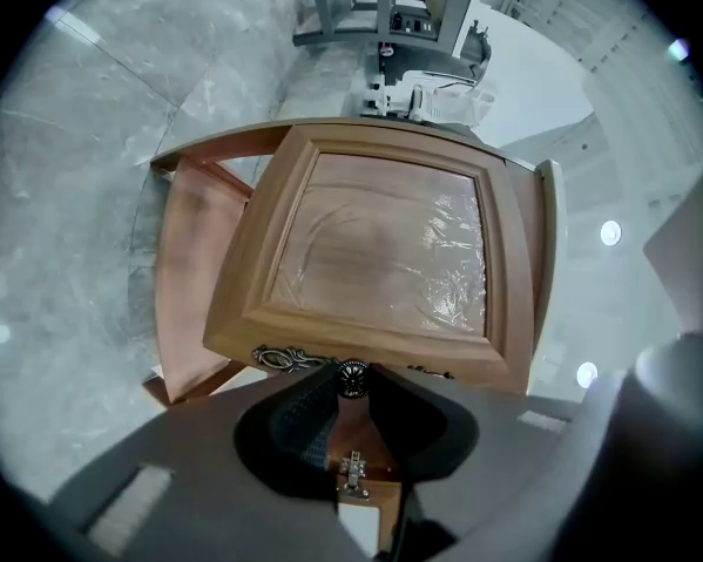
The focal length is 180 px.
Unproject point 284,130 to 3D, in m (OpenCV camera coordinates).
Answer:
(-0.089, -0.201, 0.183)

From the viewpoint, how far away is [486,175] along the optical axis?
157mm

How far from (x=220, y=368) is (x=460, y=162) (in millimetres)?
718

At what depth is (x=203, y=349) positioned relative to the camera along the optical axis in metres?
0.379

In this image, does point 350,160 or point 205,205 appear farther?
point 205,205

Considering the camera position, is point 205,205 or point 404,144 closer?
point 404,144

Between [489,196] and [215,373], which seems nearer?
[489,196]

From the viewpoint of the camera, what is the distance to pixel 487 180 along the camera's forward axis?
15.6cm

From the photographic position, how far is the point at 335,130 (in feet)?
0.555

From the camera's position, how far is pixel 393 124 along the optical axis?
0.552 ft

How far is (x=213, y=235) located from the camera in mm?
365

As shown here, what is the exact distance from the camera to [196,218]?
0.308 meters

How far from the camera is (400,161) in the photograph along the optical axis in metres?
0.173

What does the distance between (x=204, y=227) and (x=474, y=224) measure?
511mm

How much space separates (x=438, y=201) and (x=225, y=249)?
50.5cm

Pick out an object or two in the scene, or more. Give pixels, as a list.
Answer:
- metal cart [377,14]

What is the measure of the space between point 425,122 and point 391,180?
1.101 metres

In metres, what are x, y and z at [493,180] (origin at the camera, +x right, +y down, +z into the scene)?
(0.165, -0.117, 0.155)
